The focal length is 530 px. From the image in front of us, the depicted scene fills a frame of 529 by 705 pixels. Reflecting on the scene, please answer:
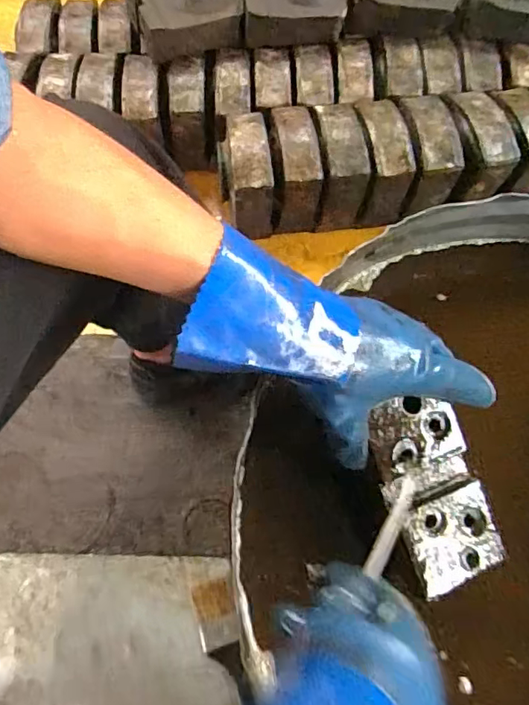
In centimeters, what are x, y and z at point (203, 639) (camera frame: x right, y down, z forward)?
(-8.1, 35.9, 72.6)

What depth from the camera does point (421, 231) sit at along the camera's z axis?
0.548 meters

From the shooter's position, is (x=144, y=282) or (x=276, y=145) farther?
(x=276, y=145)

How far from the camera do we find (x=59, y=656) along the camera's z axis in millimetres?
732

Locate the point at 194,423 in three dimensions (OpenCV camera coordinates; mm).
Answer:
(-112, 106, 839)

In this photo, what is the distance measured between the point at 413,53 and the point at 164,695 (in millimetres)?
1054

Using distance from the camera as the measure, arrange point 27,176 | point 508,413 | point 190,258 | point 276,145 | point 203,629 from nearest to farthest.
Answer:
1. point 27,176
2. point 190,258
3. point 508,413
4. point 203,629
5. point 276,145

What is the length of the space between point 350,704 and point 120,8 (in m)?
1.106

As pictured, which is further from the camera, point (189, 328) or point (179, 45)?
point (179, 45)

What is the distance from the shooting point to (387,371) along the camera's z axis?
0.384 meters

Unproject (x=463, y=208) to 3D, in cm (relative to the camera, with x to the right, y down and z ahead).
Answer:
(19.2, -14.2, 51.7)

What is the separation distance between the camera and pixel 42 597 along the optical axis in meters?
0.745

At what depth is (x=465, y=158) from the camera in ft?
2.796

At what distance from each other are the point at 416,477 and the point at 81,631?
1.799 feet

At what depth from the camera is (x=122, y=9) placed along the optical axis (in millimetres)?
930

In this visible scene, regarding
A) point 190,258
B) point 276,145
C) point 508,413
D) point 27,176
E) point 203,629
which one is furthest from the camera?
point 276,145

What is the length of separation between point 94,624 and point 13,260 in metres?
0.568

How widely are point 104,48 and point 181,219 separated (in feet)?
2.683

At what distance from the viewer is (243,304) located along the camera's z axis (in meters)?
0.338

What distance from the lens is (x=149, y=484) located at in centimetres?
81.1

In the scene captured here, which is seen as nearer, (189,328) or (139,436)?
(189,328)

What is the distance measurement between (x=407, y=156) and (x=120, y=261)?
0.650 m

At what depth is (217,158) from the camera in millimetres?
880
